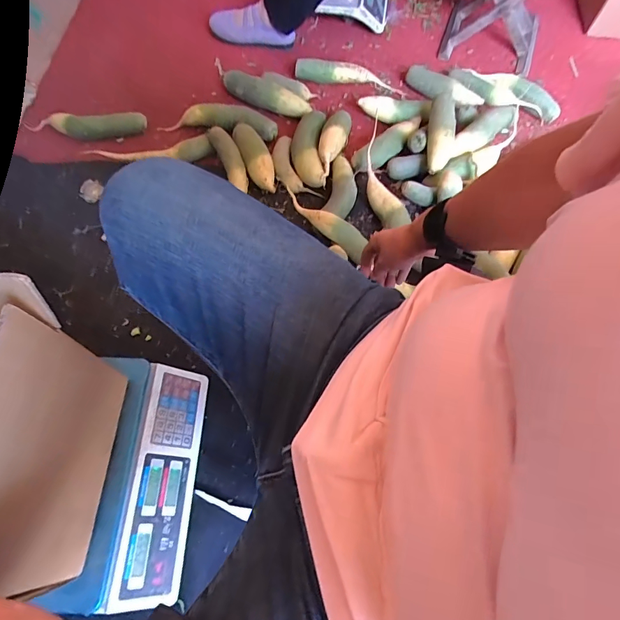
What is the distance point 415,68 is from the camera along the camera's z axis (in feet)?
3.414

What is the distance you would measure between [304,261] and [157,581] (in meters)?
0.498

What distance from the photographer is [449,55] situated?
1.125 m

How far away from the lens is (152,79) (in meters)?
1.124

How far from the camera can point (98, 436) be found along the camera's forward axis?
1.789 feet

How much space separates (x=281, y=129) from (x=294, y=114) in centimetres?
4.9

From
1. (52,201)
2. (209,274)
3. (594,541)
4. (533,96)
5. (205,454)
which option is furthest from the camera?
(533,96)

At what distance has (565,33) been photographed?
1125mm

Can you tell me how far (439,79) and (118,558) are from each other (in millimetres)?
1177

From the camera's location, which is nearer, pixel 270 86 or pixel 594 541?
pixel 594 541

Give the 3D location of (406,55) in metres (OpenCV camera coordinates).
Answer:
(0.267, -0.707, 1.118)

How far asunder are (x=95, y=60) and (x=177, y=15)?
30.4 centimetres

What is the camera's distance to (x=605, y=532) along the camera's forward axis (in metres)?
0.117

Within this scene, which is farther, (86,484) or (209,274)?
(86,484)

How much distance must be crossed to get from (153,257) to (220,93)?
886 millimetres

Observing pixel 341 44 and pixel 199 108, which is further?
pixel 341 44

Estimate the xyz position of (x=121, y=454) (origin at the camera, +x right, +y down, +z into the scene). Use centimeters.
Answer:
(-26.8, 20.6, 57.2)

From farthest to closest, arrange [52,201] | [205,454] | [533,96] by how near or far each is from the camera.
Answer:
[533,96], [52,201], [205,454]

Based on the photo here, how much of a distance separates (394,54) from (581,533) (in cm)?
128.1

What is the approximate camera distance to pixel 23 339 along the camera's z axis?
0.398 meters

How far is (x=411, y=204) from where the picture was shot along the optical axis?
0.882 m

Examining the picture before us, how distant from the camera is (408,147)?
904mm

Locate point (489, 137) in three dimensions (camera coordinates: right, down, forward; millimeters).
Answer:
(395, -380, 889)
